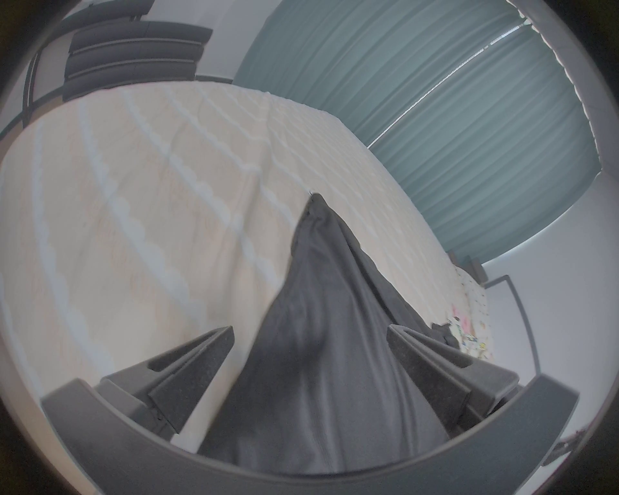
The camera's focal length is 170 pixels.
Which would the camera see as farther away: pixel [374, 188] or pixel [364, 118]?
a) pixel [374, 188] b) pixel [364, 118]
b)
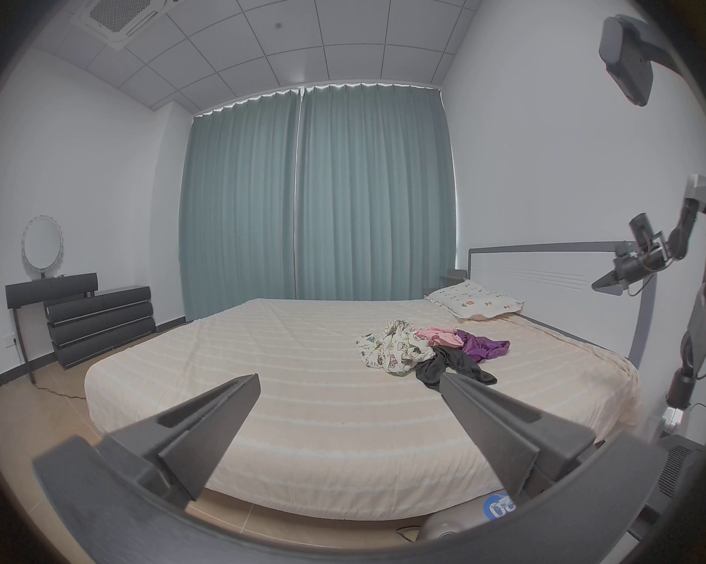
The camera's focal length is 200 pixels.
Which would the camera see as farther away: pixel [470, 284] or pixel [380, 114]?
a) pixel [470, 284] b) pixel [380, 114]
b)
